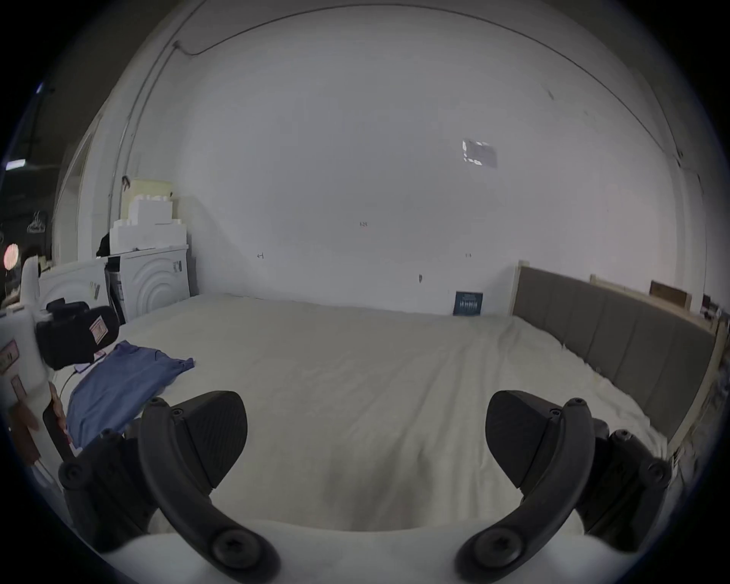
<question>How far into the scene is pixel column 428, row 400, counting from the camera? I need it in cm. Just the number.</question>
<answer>45.3</answer>
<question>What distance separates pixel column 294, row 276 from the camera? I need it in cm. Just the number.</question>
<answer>126.1</answer>
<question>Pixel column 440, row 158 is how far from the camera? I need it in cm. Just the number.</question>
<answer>103.3</answer>
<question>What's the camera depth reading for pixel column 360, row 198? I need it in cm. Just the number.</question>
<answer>113.2</answer>
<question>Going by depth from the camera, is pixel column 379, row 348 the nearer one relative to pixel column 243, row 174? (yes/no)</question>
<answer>Yes</answer>
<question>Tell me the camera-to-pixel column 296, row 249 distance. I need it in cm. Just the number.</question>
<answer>122.6</answer>
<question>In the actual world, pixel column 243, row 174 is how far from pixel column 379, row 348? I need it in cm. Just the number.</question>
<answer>136.7</answer>
